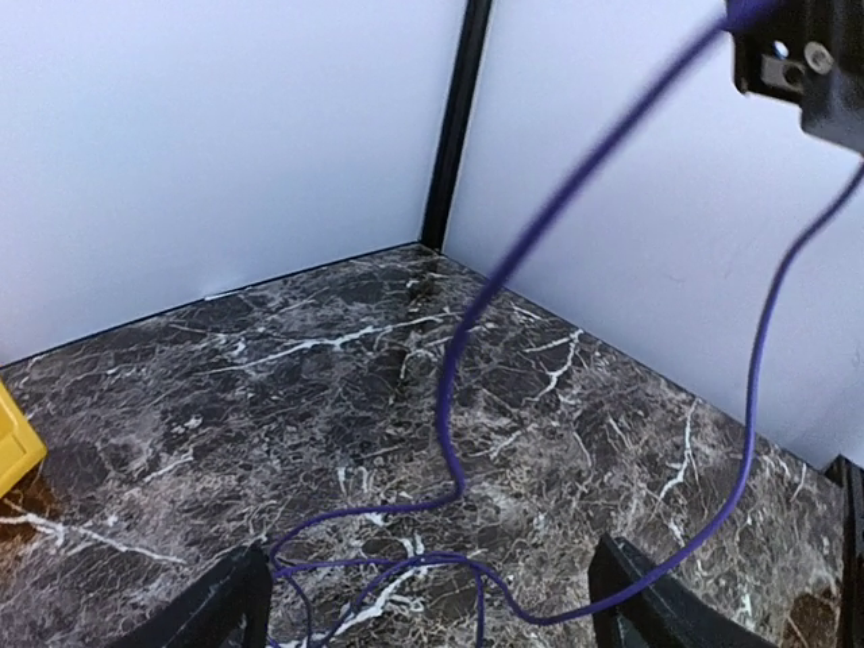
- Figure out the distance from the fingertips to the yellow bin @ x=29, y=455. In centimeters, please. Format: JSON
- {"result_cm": 30.2}
